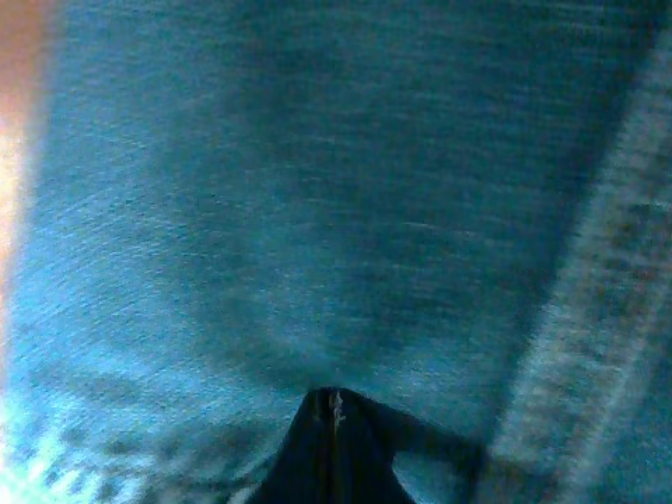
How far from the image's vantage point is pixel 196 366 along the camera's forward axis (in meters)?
0.095

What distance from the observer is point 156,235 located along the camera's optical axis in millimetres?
92

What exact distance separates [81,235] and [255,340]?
1.62 inches

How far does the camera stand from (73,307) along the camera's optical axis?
0.094 meters

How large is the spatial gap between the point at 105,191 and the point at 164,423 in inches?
1.99

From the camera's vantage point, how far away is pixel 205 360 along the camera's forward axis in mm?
95

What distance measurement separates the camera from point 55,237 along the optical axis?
93mm

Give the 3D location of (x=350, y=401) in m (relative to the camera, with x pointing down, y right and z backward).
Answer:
(0.030, 0.003, -0.090)

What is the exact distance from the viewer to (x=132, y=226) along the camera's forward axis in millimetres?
91

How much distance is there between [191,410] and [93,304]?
3.0 cm

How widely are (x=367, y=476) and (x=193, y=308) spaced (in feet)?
0.166

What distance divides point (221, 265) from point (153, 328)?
19 mm

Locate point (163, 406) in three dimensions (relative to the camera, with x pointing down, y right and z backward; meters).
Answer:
(0.033, -0.037, -0.097)

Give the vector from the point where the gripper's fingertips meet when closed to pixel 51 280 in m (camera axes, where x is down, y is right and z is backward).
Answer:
(-0.028, -0.058, 0.001)

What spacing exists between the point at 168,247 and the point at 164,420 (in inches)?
1.49

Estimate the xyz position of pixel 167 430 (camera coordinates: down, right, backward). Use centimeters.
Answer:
(3.9, -3.6, -9.8)

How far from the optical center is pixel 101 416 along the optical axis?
9.9cm

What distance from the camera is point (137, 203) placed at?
0.297 feet

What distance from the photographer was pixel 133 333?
9.3cm
